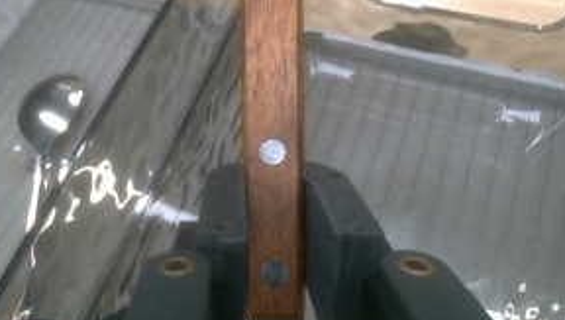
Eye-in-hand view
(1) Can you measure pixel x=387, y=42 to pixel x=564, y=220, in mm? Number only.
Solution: 115
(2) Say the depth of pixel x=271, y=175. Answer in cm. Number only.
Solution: 8.8
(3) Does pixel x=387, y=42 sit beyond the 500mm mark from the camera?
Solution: no
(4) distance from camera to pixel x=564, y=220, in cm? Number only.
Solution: 19.3
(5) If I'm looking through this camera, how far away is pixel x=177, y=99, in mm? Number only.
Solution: 185
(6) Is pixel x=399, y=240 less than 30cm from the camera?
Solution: yes
